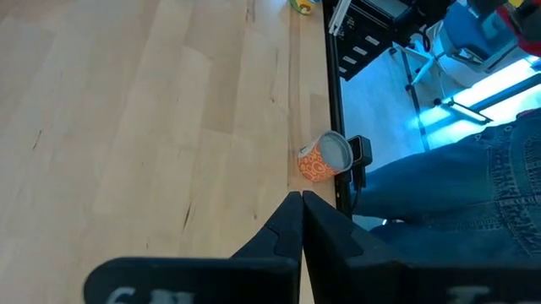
How long is it, the orange patterned can? Report lengths in millimeters. Say it as you would aloud.
eighty-four millimetres

In this picture, how far from the camera is the orange patterned can? Report lengths in millimeters. Say it as you would aloud.
four hundred millimetres

What width must the gripper clear to close on the orange patterned can? Report lengths in millimeters. Say it as you would aloud.
fifty-eight millimetres

